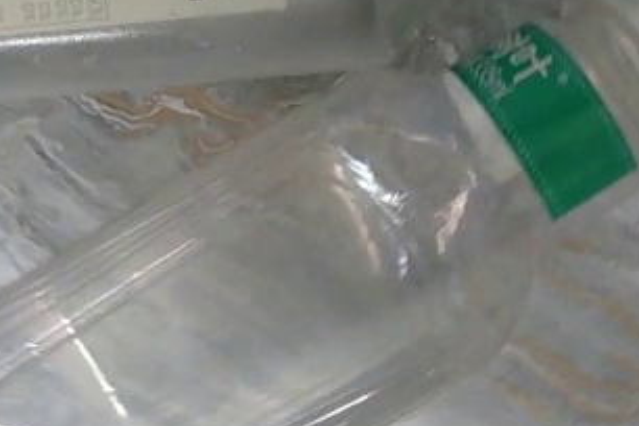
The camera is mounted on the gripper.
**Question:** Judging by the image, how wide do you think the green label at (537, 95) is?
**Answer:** About 1.8 centimetres.

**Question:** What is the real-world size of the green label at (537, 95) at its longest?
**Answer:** About 3.3 centimetres.

